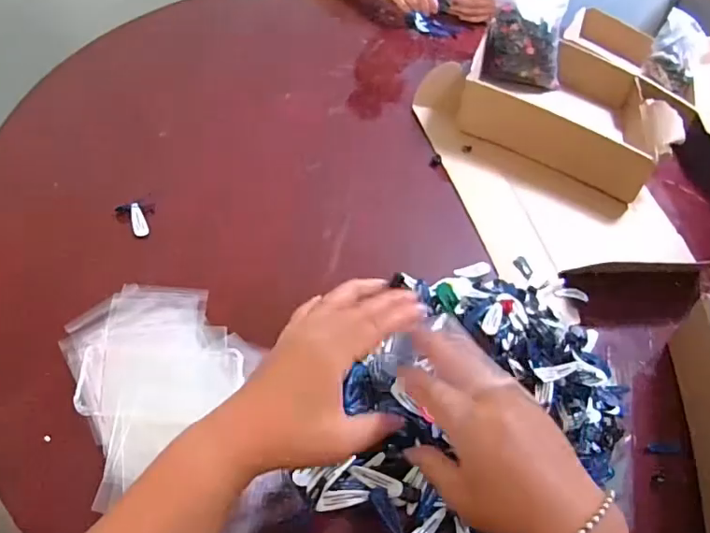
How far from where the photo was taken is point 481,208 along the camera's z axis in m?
0.677

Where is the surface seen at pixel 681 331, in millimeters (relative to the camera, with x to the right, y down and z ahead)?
(364, 56, 560)

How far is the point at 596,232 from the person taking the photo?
0.701 metres

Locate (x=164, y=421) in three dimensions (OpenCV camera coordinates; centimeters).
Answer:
(-14.4, 11.7, 40.9)

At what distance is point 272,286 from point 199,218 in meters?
0.114

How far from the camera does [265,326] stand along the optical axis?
1.671 ft

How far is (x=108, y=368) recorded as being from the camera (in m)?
0.438

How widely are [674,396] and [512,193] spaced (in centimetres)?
31.5

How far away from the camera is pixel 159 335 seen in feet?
1.537

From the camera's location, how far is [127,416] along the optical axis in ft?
1.331

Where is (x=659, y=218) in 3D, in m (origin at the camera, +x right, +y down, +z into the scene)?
(0.439, -0.082, 0.743)

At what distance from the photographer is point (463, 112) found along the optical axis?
0.775 m

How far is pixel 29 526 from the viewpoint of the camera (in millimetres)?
336

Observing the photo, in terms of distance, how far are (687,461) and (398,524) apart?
1.036 ft

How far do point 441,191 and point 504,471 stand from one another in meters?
0.445

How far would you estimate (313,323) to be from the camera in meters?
0.367
